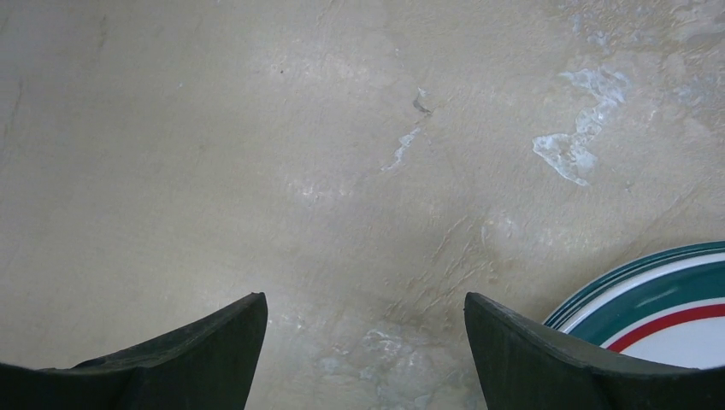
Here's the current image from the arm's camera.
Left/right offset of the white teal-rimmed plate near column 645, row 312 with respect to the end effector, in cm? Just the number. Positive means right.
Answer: +11.7
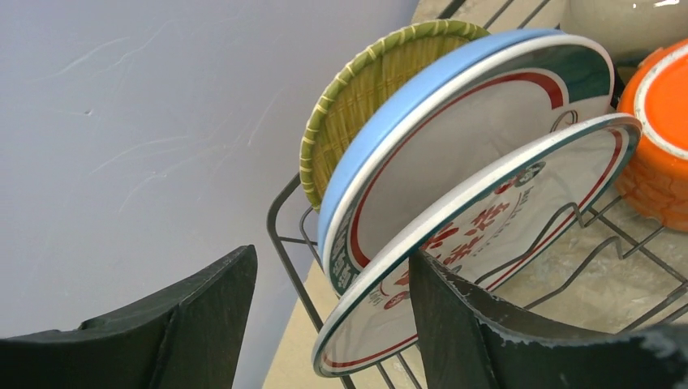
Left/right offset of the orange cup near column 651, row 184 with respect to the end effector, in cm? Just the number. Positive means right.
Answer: +17.3
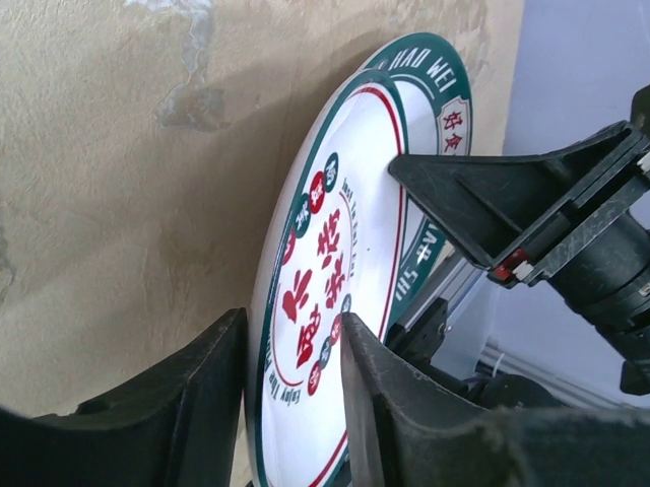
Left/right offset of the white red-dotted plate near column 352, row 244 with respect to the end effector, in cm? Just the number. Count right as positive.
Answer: +2.9
